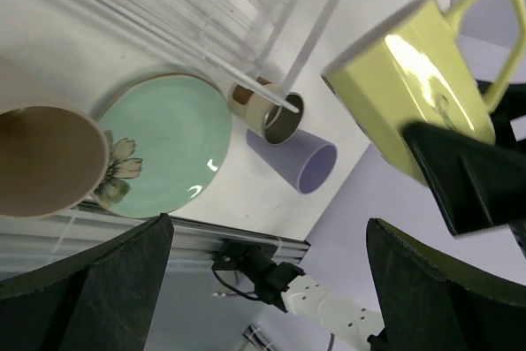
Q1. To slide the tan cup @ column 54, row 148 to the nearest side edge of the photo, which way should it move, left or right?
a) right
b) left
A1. b

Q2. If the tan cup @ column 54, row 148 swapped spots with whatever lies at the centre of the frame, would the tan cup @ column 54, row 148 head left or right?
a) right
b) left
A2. a

